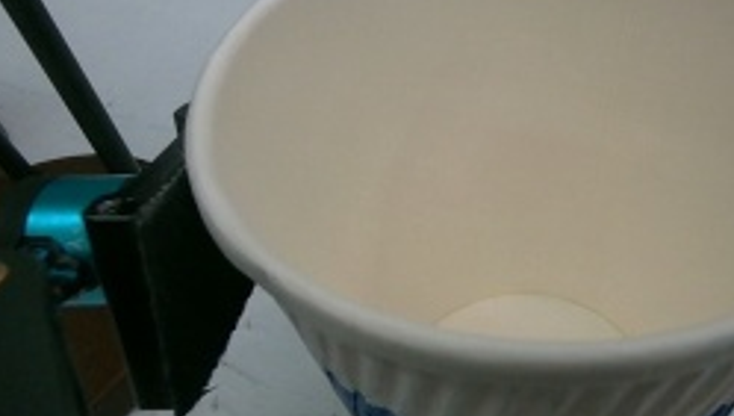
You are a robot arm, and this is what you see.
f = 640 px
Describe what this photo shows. A pale cup with a rounded rim and some blue marking on its ribbed outside is seen close up from above. On the left, dark gripper parts with a shiny teal piece sit next to the rim. The surface behind them is pale grey.
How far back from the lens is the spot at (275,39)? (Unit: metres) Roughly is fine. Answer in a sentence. The camera is separated from the spot at (275,39) by 0.08 meters.
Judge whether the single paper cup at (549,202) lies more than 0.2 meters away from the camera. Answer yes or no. No
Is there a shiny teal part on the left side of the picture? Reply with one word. Yes
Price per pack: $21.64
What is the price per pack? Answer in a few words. $21.64 per pack
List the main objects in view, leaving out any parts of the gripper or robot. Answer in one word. Cup
